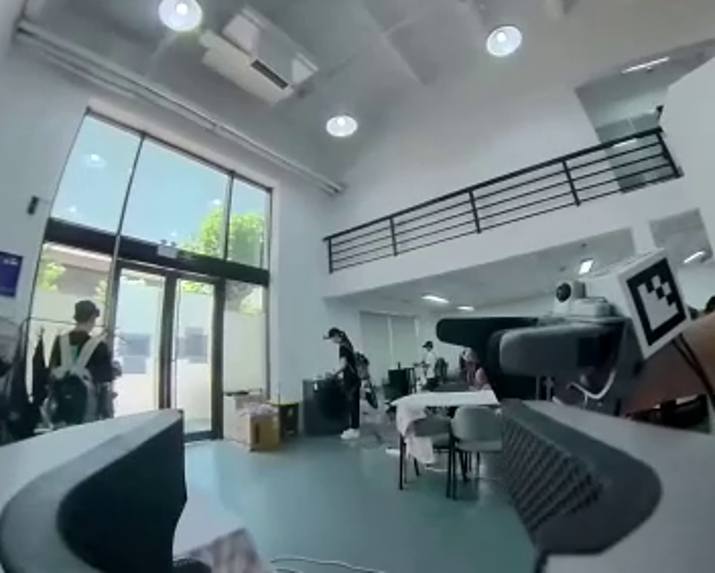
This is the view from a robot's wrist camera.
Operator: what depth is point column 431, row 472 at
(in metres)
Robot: Somewhere near 2.82 meters.
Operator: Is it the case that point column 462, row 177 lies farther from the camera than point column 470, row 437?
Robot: Yes
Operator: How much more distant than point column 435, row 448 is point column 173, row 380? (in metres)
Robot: Estimated 1.48 meters.
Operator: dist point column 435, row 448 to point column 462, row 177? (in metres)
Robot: They're about 4.29 meters apart.
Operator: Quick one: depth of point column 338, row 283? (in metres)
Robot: It's roughly 6.37 meters from the lens.
